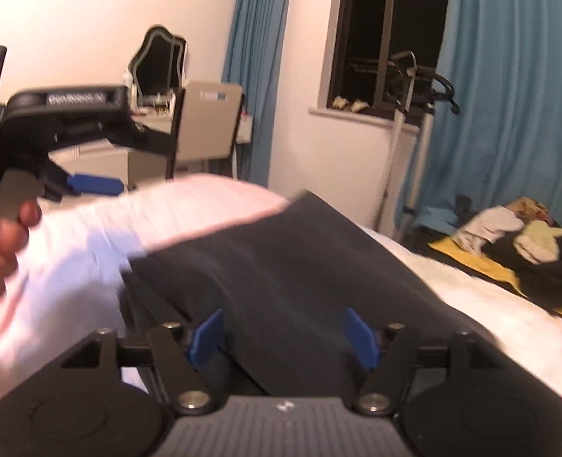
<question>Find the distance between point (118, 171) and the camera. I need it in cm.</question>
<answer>118.3</answer>
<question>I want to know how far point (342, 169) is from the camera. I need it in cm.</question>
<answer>168.3</answer>
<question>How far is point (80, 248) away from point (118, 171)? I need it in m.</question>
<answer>0.936</answer>
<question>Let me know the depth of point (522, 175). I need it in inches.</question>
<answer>41.2</answer>
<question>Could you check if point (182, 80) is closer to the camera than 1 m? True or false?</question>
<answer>False</answer>
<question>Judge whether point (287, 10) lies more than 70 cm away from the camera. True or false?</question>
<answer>True</answer>
